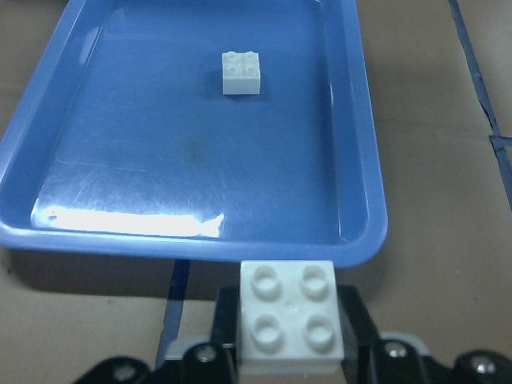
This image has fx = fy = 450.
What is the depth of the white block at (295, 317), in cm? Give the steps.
Actual size ~ 3.1 cm
Edge pixels: (240, 317), (338, 317)
Size in pixels = 338 - 240 = 98 px
Distance from the camera = focal length * actual size / size in pixels = 450 * 3.1 / 98 = 14.2 cm
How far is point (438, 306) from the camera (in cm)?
28.5
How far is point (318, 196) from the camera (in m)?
0.327
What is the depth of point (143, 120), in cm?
35.8
